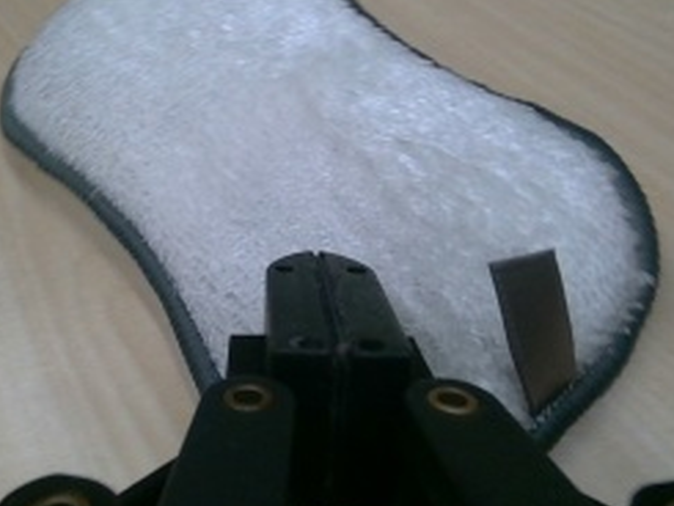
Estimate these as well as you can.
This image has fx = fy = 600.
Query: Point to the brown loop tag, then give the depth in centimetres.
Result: (535, 323), 9.5 centimetres
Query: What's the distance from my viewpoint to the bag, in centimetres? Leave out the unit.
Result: no bag in view
